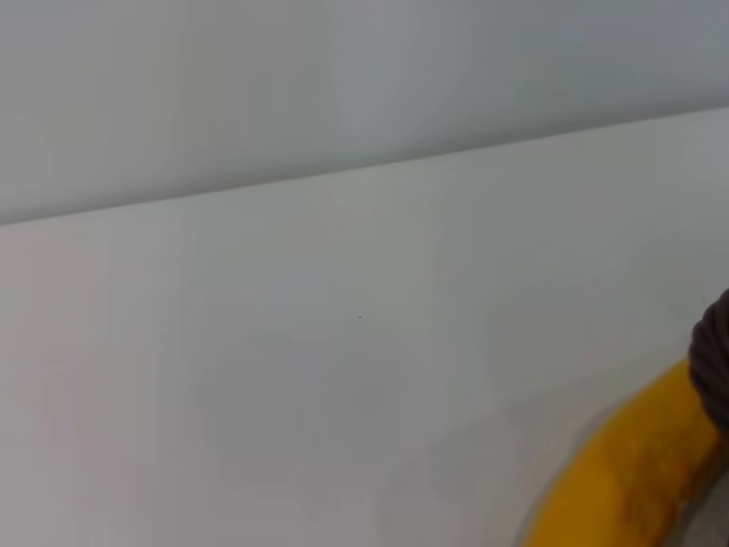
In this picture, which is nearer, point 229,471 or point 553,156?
point 229,471

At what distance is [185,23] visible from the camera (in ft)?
1.232

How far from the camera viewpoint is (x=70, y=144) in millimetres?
414

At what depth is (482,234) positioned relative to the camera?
1.240ft

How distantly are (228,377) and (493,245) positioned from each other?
15.4 cm

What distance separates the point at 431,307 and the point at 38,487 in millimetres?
190

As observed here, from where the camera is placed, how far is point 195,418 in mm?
307

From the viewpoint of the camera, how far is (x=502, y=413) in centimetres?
29.2

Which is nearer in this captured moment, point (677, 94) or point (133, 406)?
point (133, 406)

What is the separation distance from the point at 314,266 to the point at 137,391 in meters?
0.110

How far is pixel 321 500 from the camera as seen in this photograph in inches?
10.68

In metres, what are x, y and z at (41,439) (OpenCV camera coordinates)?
(-0.138, 0.072, 0.308)

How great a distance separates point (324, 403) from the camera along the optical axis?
0.305 metres

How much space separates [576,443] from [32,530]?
0.218 metres

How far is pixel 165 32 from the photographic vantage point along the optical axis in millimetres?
377

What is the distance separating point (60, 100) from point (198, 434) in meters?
0.215

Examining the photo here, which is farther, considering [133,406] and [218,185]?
[218,185]

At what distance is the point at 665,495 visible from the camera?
24.2 cm

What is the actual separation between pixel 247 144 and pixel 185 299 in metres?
0.120

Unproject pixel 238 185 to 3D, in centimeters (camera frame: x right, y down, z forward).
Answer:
(-7.8, -6.0, 45.6)

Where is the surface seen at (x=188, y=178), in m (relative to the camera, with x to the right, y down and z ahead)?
(-0.108, -0.063, 0.446)
